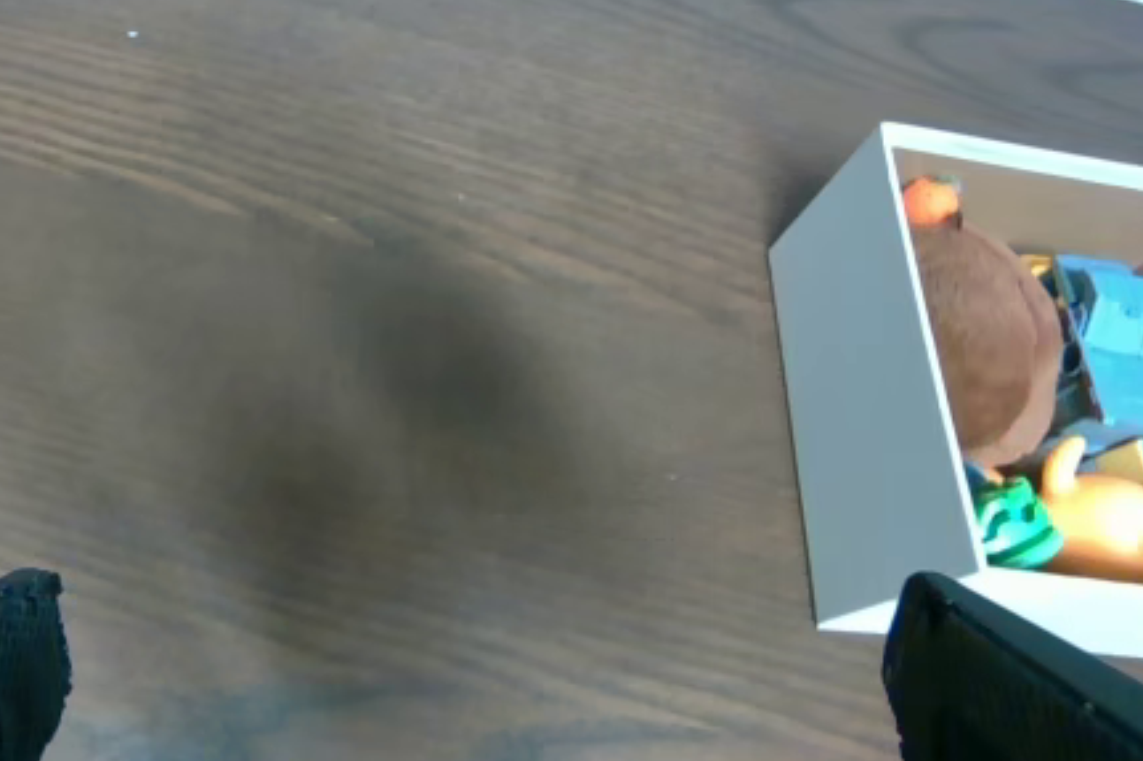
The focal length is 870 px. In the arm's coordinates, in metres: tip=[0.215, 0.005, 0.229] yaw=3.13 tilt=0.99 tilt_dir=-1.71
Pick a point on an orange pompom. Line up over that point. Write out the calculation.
Orange pompom: pixel (932, 192)
Spot straight below the gripper: (333, 746)
Error right in the image: about 0.234 m
Error up in the image: about 0.213 m
Image right, in the arm's axes = (cos(yaw), sin(yaw)) = (cos(3.13), sin(3.13)) = (-1.000, 0.012)
Image up, in the arm's axes = (-sin(yaw), cos(yaw)) = (-0.012, -1.000)
Move = error right * image right + error up * image up = 0.234 * (-1.000, 0.012) + 0.213 * (-0.012, -1.000) = (-0.237, -0.210) m
Goal = tip + move = (0.215, 0.005) + (-0.237, -0.210) = (-0.022, -0.205) m
Length of the move = sqrt((-0.237)^2 + (-0.210)^2) = 0.317 m
Lined up before the move (within 0.02 m)? 0.317 >= 0.02, so no
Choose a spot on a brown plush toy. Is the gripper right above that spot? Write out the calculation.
Brown plush toy: pixel (985, 298)
Spot straight below the gripper: (333, 746)
Error right in the image: about 0.230 m
Error up in the image: about 0.152 m
Image right, in the arm's axes = (cos(yaw), sin(yaw)) = (cos(3.13), sin(3.13)) = (-1.000, 0.012)
Image up, in the arm's axes = (-sin(yaw), cos(yaw)) = (-0.012, -1.000)
Move = error right * image right + error up * image up = 0.230 * (-1.000, 0.012) + 0.152 * (-0.012, -1.000) = (-0.232, -0.149) m
Goal = tip + move = (0.215, 0.005) + (-0.232, -0.149) = (-0.017, -0.144) m
Length of the move = sqrt((-0.232)^2 + (-0.149)^2) = 0.276 m
Lined up (within 0.02 m)? 0.276 >= 0.02, so no
